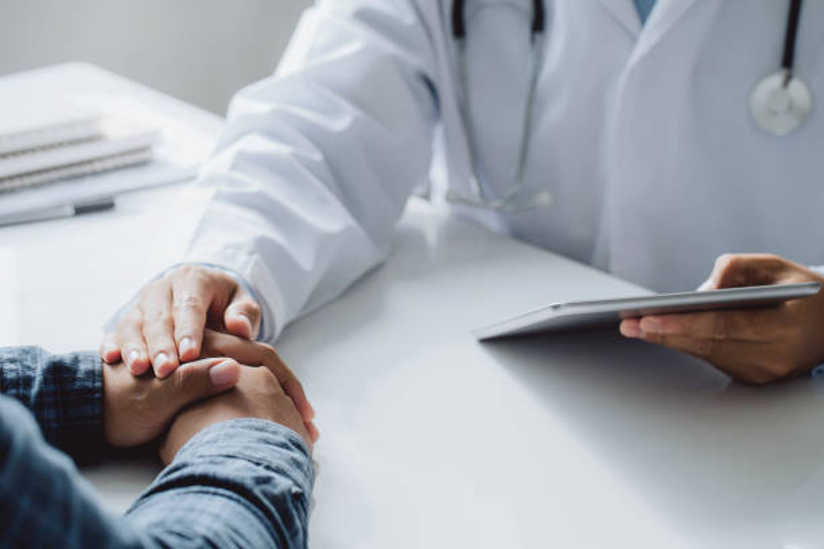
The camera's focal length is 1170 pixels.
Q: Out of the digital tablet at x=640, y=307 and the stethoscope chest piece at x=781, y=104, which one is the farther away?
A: stethoscope chest piece
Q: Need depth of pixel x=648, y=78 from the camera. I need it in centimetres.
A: 100.1
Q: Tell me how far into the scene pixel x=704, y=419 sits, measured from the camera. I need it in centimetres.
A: 76.2
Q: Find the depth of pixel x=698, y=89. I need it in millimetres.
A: 1003
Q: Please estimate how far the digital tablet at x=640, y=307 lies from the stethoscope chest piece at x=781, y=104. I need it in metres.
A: 0.332
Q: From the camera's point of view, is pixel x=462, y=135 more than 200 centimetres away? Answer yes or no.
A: No
